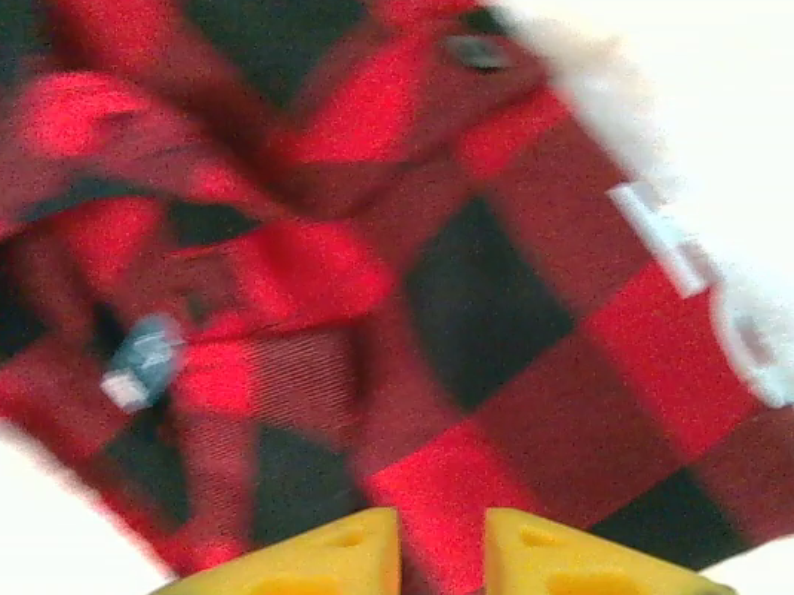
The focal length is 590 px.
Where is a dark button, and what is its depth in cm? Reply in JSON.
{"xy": [475, 51], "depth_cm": 13.2}
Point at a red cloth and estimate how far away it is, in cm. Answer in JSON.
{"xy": [251, 147], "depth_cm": 14.7}
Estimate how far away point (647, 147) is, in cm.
16.9
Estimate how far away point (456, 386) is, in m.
0.138
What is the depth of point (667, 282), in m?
0.133
